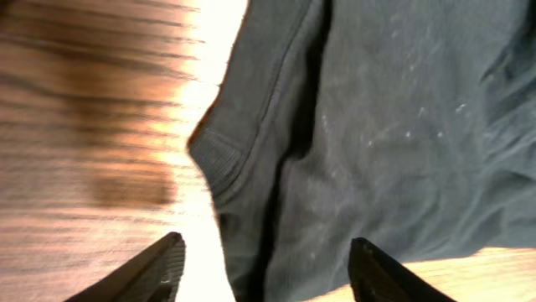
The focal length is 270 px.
quick check: the grey garment at pixel column 365, row 139 left or right of the tool tip
Looks like right.
what depth is the grey garment at pixel column 365, row 139 at
Use centimeters. A rough figure will do.
The camera is 14 cm from the grey garment at pixel column 365, row 139.
